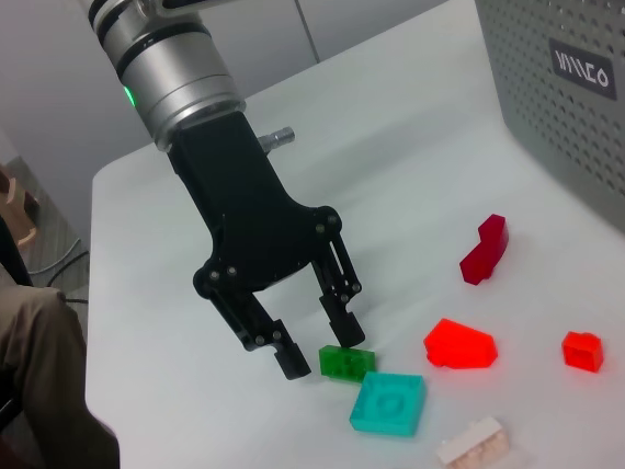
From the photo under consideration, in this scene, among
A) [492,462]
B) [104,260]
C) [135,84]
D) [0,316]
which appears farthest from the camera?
[0,316]

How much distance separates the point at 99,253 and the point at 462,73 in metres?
0.378

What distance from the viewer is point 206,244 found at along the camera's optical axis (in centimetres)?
55.8

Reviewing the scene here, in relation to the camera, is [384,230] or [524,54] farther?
[384,230]

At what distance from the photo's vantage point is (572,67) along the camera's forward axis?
14.05 inches

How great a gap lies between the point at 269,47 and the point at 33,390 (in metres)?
0.704

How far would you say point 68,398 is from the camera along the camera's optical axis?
1142 millimetres

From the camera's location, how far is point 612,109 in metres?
0.338

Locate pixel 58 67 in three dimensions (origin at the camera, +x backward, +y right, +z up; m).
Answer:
(-0.813, -0.308, 0.203)

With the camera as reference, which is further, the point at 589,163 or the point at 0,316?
the point at 0,316

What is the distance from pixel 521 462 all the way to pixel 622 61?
190 mm

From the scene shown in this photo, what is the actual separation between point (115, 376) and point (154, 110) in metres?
0.204

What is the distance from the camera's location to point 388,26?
856 mm

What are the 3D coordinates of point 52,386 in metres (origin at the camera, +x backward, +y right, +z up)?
(-1.124, -0.441, -0.257)

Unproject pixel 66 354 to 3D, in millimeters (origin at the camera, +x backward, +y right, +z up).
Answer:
(-1140, -422, -206)

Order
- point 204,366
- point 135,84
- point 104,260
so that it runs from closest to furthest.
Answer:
1. point 135,84
2. point 204,366
3. point 104,260

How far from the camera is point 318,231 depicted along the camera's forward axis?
360 mm

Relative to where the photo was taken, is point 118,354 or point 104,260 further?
point 104,260

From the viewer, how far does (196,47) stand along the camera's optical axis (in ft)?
1.184

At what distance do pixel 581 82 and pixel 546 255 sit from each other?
105 mm

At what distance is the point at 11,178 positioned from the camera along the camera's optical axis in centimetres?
273.6

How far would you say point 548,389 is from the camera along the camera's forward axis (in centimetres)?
33.1

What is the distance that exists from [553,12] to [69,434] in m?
1.086
